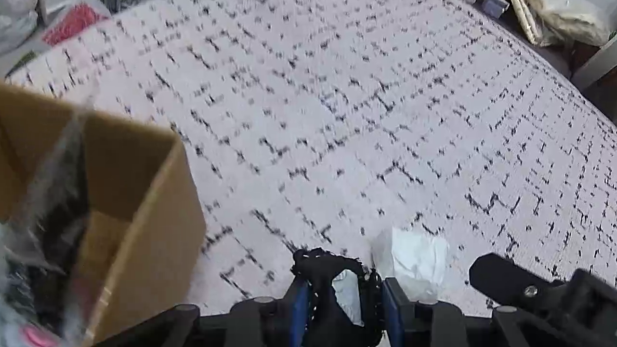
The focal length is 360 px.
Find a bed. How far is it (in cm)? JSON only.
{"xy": [350, 95], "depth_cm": 30.1}
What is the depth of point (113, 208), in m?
0.181
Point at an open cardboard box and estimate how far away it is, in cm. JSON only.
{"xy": [148, 206], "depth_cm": 11.1}
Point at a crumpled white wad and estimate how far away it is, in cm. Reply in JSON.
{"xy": [415, 264], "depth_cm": 19.8}
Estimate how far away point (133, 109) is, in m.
0.240
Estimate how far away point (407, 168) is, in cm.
27.3
